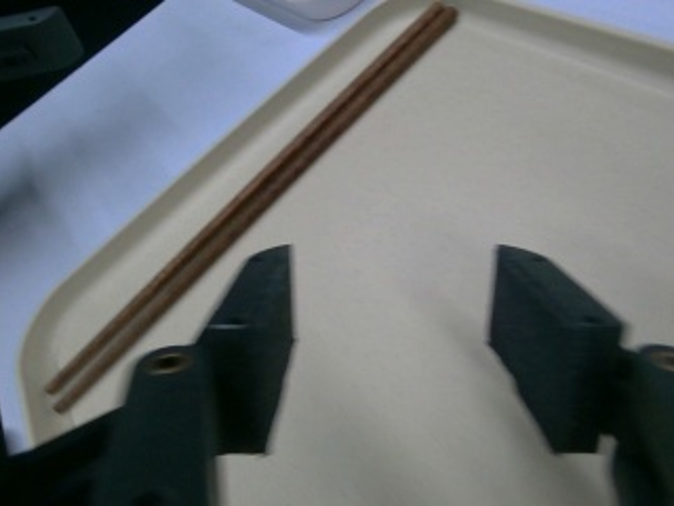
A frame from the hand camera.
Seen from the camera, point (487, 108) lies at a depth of 18.5 centimeters.
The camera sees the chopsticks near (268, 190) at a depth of 20.7 centimeters.
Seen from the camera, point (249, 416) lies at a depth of 7.6 centimeters.
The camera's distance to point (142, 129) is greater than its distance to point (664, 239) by 15.5 centimeters.
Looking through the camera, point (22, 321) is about 23.9 centimeters away.
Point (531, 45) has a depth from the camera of 19.1 centimeters.
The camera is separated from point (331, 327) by 16.5 centimeters.
